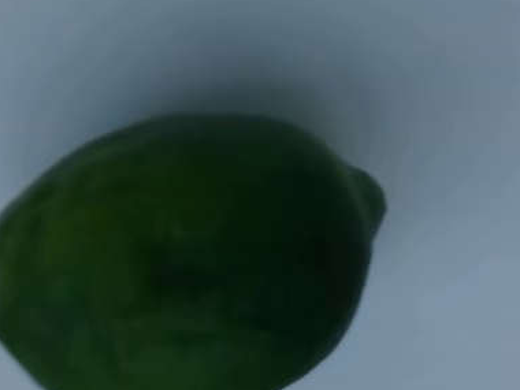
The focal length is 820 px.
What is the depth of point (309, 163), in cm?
18.3
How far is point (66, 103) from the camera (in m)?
0.210
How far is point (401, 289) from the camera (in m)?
0.220
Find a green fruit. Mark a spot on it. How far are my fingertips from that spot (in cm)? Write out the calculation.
Where the fingertips would meet: at (268, 328), depth ≈ 12.0 cm
Green fruit: at (177, 263), depth ≈ 16.0 cm
Ahead = object depth - fingertip depth = 16.0 - 12.0 = 4.0 cm
Right of the fingertips ≈ -1.6 cm
Down from the fingertips ≈ -0.2 cm
Straight-line distance = √(ahead² + right² + down²) = √(4.0² + (-1.6)² + (-0.2)²) = 4.3 cm
